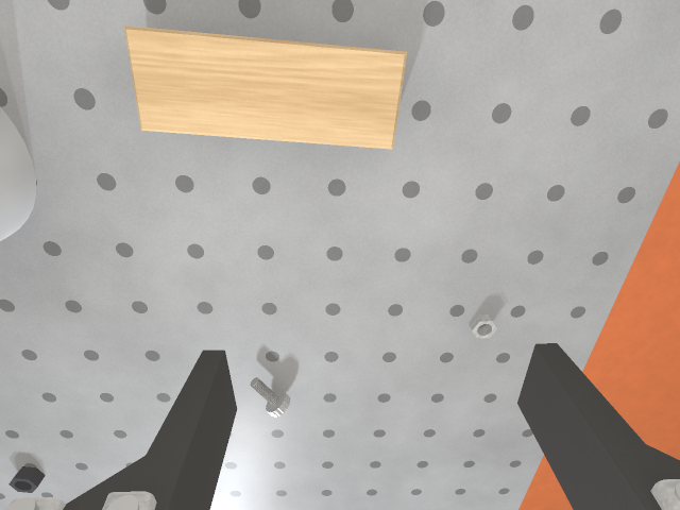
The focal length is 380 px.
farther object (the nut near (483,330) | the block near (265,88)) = nut
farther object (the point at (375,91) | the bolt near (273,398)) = bolt near (273,398)
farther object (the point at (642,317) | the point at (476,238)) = point at (642,317)
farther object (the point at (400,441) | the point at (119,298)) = point at (400,441)
